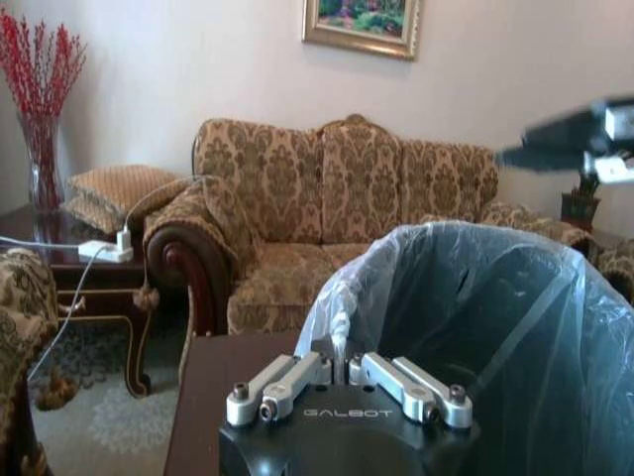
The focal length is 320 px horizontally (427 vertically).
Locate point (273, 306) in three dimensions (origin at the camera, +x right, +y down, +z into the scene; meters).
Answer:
(-0.199, 0.224, 1.401)

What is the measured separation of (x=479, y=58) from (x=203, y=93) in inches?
80.39

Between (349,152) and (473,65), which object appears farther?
(473,65)

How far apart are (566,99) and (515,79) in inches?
21.17

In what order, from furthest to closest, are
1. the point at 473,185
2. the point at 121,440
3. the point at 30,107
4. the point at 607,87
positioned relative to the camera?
the point at 607,87 → the point at 473,185 → the point at 30,107 → the point at 121,440

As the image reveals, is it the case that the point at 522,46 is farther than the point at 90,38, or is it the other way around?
the point at 522,46

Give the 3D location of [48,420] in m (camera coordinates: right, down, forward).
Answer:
(-1.116, 0.566, 1.316)

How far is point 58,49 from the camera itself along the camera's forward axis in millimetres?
1778

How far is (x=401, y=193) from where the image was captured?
2.162 metres

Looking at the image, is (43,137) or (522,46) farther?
(522,46)

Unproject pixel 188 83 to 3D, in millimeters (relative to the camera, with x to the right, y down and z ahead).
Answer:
(-829, -732, 2034)

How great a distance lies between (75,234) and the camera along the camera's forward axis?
5.054 ft

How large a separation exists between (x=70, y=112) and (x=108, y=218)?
2.510 feet

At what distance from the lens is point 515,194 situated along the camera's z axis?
108.52 inches

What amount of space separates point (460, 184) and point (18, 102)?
261.0 centimetres

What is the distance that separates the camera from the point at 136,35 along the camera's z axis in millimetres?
1920

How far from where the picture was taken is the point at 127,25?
1901mm

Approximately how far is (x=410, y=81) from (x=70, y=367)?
8.057ft

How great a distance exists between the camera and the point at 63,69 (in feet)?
5.878

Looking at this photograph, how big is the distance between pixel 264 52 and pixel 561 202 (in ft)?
9.019

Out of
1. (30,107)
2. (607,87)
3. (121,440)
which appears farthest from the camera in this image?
(607,87)

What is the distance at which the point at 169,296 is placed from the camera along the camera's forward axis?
1364 mm

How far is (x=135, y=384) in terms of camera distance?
4.723 feet
